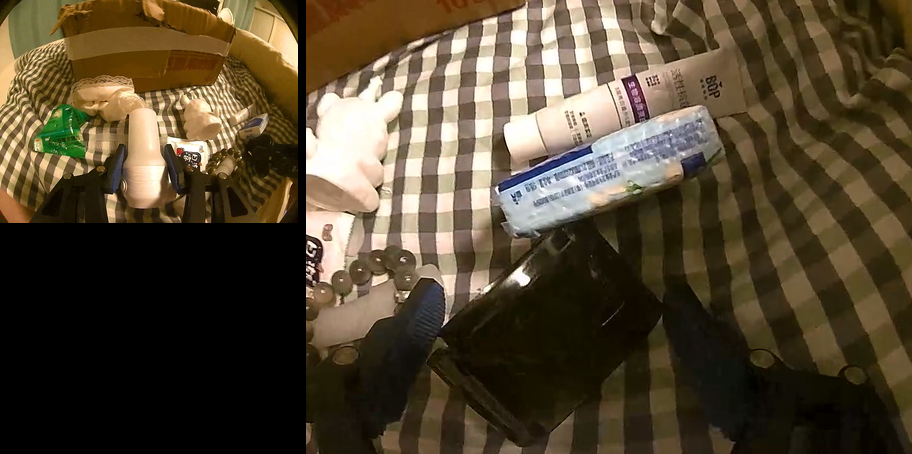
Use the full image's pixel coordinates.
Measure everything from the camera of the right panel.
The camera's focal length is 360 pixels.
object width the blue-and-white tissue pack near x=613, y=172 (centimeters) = 2.0
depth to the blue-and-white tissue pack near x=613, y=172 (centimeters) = 10.7
